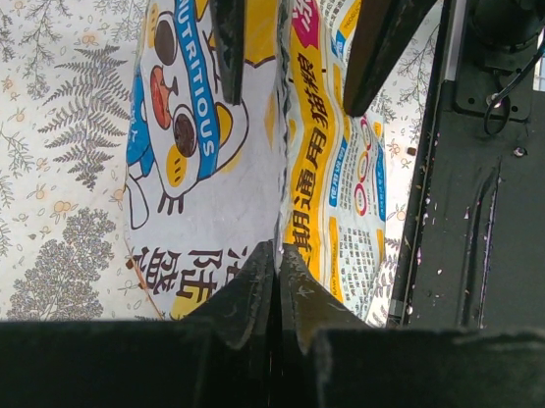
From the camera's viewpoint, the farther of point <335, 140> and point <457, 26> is point <457, 26>.
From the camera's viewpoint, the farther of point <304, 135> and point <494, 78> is point <494, 78>.
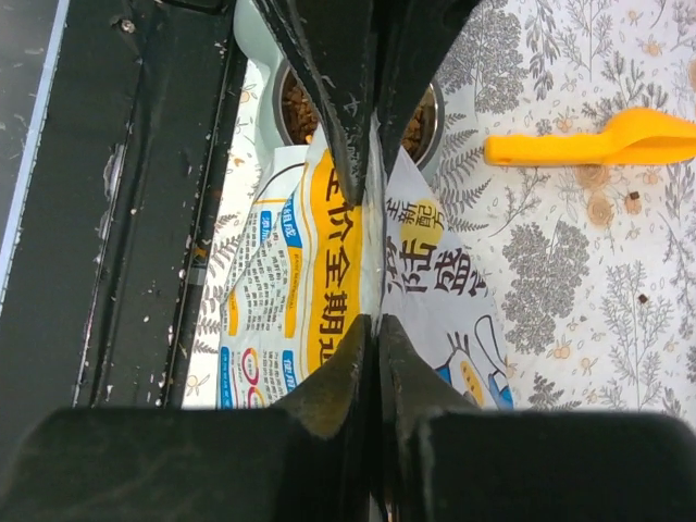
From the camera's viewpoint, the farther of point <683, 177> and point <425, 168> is point <683, 177>.
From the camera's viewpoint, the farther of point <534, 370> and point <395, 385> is point <534, 370>.
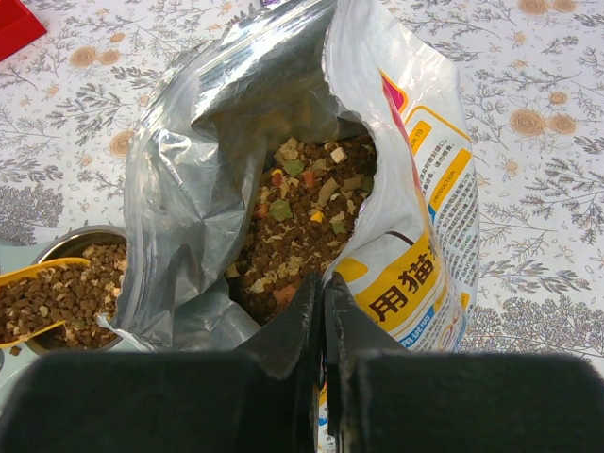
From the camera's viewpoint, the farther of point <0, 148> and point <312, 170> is point <0, 148>.
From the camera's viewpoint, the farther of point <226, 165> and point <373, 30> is point <226, 165>.
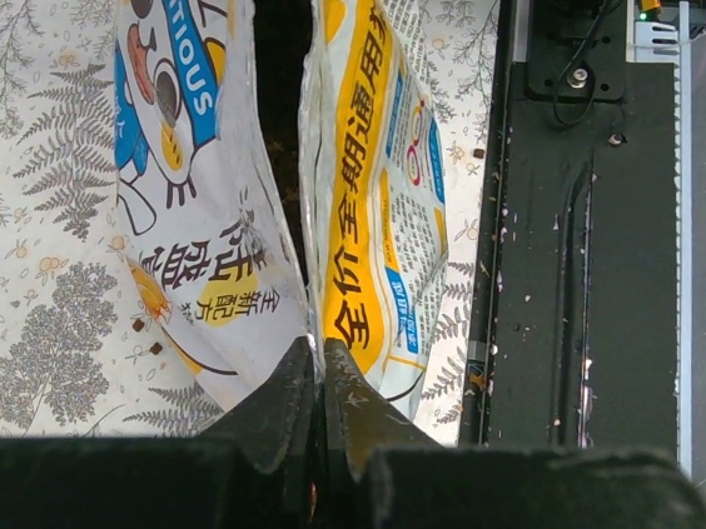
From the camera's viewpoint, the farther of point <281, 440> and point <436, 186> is point <436, 186>.
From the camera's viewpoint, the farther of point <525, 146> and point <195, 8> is point <525, 146>.
